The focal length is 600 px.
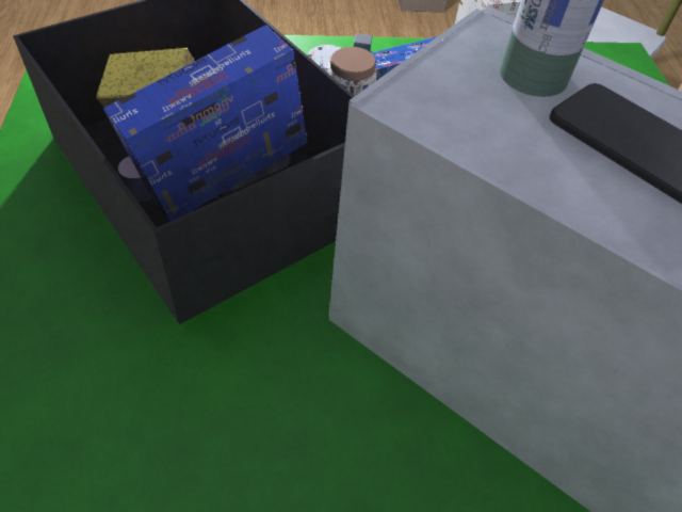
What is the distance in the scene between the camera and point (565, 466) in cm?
59.6

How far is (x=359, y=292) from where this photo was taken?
0.652 metres

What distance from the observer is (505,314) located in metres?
0.515

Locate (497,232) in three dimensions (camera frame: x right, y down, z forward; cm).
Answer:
(12.1, -1.9, 46.4)

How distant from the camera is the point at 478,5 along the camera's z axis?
0.818m

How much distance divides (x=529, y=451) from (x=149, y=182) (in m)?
0.506

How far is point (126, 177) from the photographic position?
0.798 meters

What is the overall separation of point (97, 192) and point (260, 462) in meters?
0.409

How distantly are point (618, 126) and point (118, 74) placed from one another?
0.602 metres

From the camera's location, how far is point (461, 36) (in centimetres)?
55.9

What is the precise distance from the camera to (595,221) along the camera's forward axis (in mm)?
422

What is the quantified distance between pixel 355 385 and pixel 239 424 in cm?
13.6

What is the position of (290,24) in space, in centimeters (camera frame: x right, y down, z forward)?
(-23.1, -105.8, 273.6)

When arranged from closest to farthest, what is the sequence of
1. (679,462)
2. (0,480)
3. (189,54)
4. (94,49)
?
(679,462)
(0,480)
(189,54)
(94,49)

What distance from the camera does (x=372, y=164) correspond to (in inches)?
20.12

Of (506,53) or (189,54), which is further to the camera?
(189,54)

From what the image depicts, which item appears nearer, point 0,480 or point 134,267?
point 0,480
